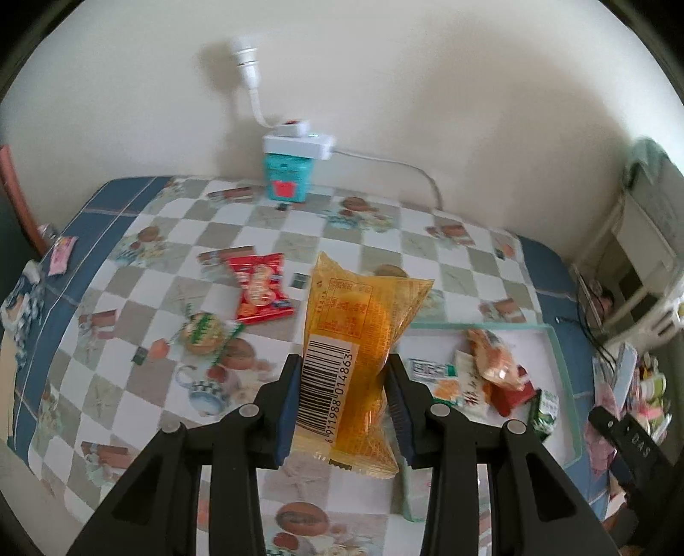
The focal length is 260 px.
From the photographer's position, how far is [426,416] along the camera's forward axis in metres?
0.073

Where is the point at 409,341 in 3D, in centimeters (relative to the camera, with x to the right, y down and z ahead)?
(8.6, 5.9, 31.6)

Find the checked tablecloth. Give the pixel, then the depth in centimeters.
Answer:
[273, 231], 40.3 centimeters

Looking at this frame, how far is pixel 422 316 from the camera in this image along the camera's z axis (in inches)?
13.46

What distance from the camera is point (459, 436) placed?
6.2 centimetres

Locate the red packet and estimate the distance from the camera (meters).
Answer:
(260,288), 0.295 meters

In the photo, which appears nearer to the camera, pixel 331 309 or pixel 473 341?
pixel 331 309

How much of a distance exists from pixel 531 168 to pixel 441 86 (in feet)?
0.814

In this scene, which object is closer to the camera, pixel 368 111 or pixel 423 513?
pixel 423 513

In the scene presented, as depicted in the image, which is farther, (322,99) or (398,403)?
(322,99)

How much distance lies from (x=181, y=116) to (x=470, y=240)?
0.637 meters

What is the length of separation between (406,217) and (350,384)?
1.385 ft

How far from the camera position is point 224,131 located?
0.405 metres

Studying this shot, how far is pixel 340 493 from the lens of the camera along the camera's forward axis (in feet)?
0.680

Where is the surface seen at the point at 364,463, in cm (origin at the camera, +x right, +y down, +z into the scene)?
(1.1, 8.1, 10.6)

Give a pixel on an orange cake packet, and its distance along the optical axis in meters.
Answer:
(355, 342), 0.106 meters

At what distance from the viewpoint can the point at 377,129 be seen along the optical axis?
39.0 cm

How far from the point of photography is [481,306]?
1.204 ft

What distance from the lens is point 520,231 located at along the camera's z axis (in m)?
0.504

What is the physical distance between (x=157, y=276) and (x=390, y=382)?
1.225 ft
